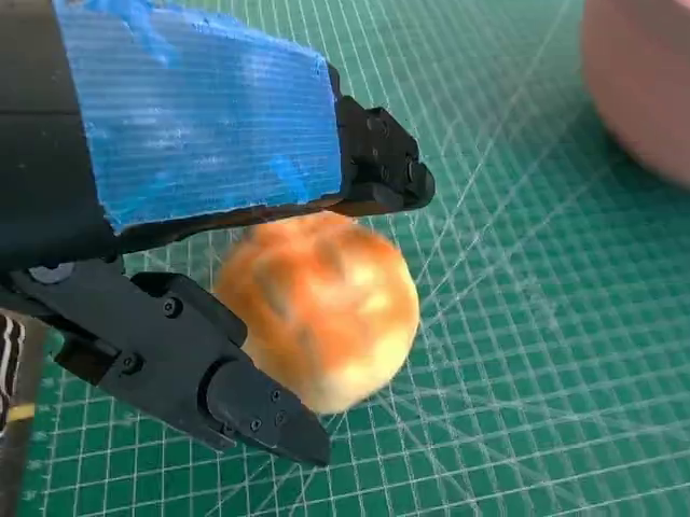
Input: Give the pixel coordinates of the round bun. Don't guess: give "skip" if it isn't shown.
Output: (317, 307)
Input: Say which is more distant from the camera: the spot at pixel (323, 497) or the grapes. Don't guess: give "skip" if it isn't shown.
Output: skip
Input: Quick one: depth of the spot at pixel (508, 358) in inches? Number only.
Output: 6.7
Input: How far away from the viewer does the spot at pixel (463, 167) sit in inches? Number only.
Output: 8.8
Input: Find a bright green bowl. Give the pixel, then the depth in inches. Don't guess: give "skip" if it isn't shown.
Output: skip
